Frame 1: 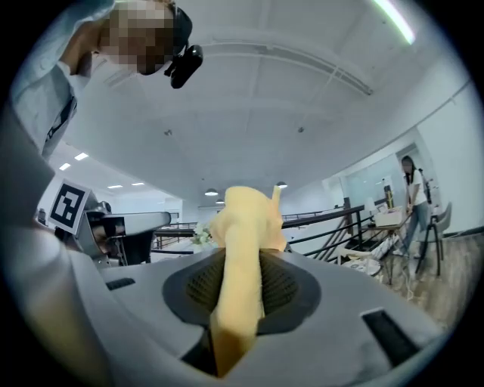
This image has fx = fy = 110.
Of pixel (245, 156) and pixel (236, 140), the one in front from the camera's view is pixel (236, 140).
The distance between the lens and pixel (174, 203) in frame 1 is 18.0 ft.
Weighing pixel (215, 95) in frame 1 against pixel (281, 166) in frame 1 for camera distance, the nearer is pixel (215, 95) in frame 1.
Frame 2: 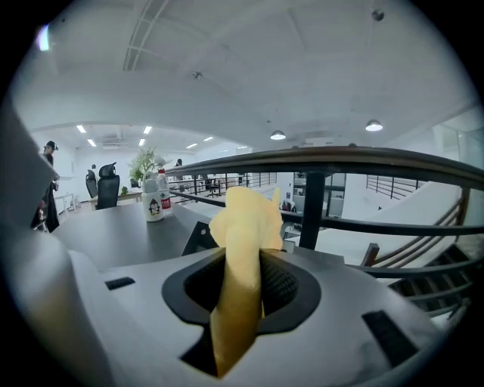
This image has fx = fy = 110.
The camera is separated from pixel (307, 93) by 8.3 ft.
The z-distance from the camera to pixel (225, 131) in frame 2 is 11.8 ft.
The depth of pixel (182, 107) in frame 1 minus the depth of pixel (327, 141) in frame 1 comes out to -3.0 ft.
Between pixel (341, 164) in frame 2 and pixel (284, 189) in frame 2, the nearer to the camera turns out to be pixel (341, 164) in frame 2.
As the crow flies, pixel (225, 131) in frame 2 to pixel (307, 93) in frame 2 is 9.5 ft.
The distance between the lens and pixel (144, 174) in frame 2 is 1.3 ft.
